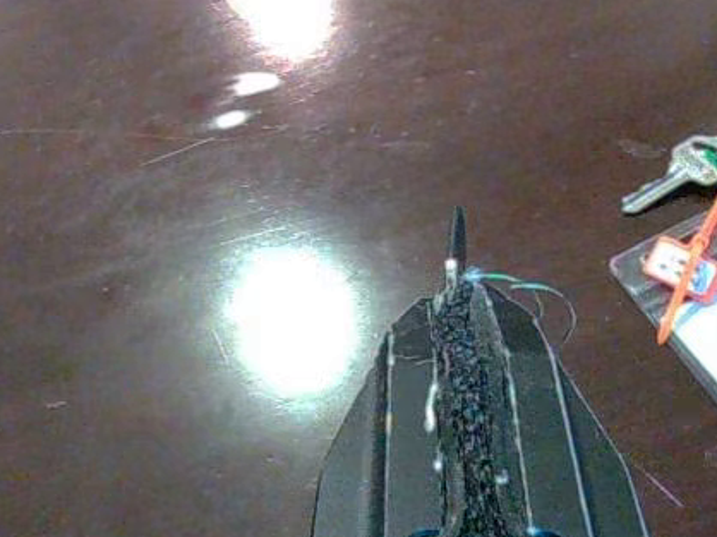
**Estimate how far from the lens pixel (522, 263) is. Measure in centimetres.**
26.9 centimetres

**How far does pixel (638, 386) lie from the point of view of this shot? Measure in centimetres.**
24.1 centimetres

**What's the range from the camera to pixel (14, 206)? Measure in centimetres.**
31.6 centimetres

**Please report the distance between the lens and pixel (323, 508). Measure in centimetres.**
7.8 centimetres

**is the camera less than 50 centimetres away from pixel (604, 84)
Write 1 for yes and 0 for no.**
1

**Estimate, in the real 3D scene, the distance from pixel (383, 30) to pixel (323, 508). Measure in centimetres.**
31.4 centimetres

